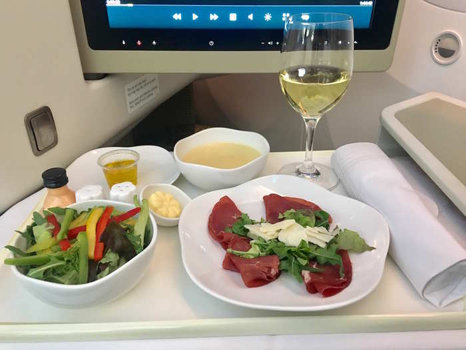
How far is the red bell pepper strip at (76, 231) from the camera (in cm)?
42.3
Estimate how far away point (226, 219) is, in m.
0.491
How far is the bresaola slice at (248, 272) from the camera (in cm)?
41.2
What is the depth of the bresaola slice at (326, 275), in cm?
40.2
